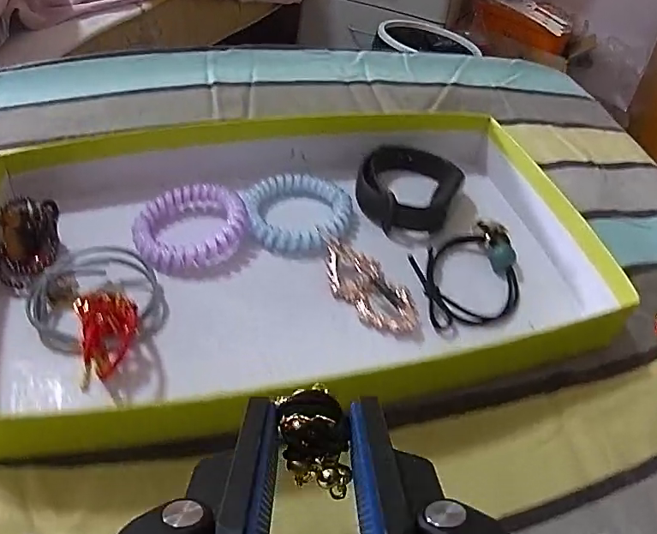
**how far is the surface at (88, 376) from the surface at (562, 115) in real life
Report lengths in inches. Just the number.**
15.4

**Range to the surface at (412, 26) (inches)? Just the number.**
46.1

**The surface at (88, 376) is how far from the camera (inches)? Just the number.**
7.1

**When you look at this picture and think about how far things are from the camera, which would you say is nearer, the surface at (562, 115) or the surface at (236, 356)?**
surface at (236, 356)

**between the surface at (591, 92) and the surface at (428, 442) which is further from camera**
surface at (591, 92)

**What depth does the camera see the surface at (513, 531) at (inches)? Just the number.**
6.4

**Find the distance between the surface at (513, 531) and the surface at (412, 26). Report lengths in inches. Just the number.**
48.1

